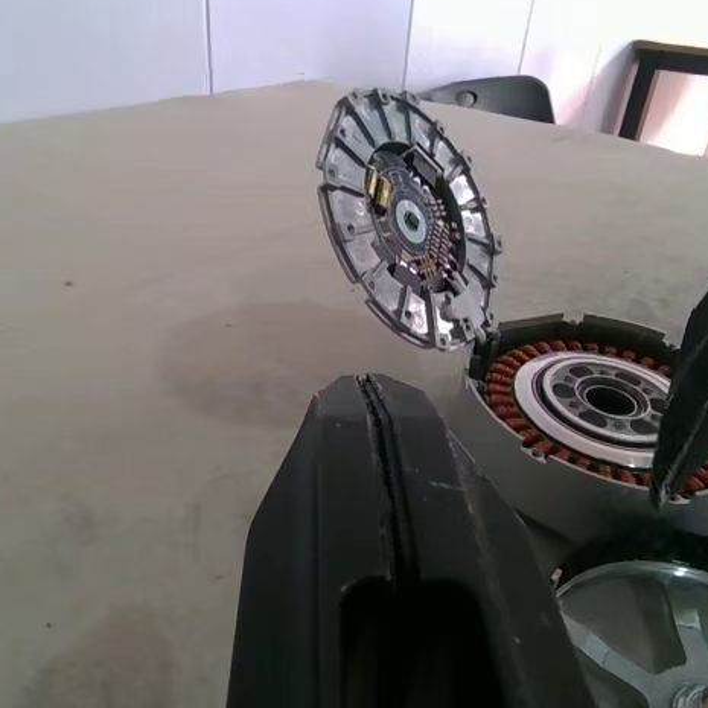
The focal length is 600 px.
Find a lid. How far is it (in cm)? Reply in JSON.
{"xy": [404, 206], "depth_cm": 19.7}
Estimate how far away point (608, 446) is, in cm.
16.8
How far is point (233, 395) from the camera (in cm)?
22.3
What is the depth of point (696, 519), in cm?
15.7
